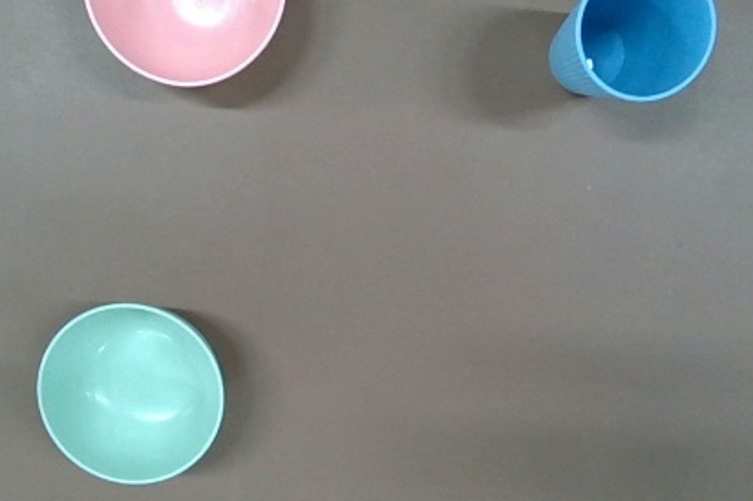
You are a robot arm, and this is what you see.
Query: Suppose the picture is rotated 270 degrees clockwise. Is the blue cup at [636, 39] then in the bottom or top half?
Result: top
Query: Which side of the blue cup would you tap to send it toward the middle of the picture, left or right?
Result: right
